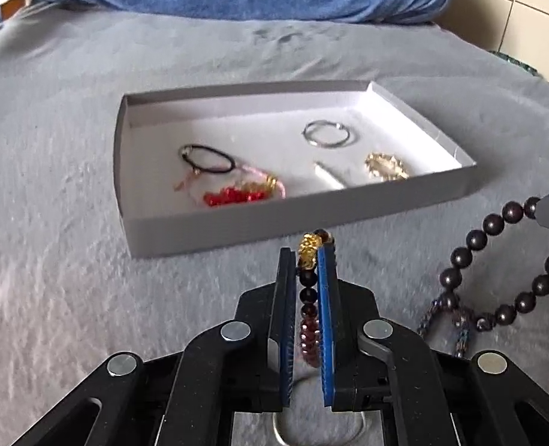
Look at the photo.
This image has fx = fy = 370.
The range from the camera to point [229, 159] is 12.6 in.
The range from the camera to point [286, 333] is 3.4 in.
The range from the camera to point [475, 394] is 2.4 in.
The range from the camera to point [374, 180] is 12.6 in.
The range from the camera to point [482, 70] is 27.4 in.
